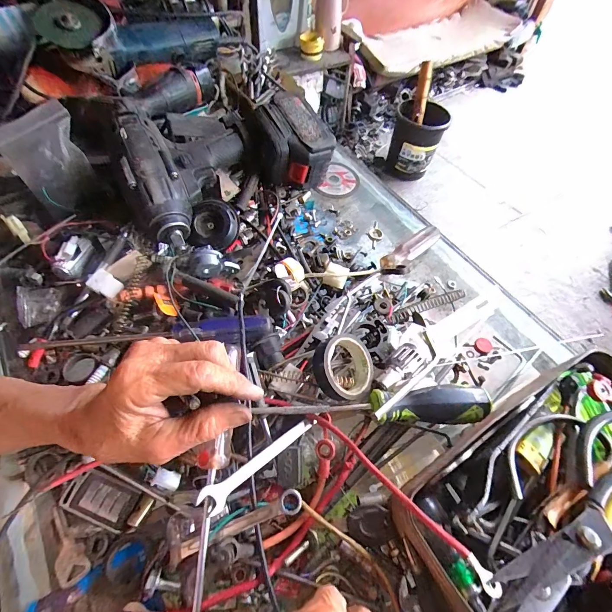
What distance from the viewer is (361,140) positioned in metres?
2.096

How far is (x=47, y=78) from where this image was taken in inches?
24.02

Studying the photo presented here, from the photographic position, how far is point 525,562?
0.204 meters

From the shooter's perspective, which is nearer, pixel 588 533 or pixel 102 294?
pixel 588 533

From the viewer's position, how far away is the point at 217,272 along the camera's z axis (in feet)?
1.242

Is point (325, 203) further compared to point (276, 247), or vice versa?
point (325, 203)

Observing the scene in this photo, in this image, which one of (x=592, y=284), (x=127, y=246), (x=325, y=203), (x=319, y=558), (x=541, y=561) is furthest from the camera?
(x=592, y=284)

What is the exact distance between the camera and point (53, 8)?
570 mm

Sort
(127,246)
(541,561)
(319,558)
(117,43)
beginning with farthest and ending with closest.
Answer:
(117,43) → (127,246) → (319,558) → (541,561)

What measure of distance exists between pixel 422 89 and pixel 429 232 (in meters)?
1.885

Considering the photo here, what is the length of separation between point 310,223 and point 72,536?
39.6cm

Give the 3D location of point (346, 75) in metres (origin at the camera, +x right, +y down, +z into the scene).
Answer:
(0.241, -1.361, 1.956)

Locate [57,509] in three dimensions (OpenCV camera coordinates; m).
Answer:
(-0.198, 0.162, 0.264)

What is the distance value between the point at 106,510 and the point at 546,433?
356mm

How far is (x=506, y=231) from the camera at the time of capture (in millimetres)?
1964

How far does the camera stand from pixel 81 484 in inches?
10.63

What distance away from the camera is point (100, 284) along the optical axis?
349 millimetres

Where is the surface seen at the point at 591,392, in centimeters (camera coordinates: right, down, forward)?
(23.0, 7.0, 26.7)

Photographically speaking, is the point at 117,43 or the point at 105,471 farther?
the point at 117,43

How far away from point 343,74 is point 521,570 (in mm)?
2369

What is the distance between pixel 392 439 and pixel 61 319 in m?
0.355

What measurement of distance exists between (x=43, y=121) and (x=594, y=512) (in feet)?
2.220

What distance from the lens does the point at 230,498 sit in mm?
269
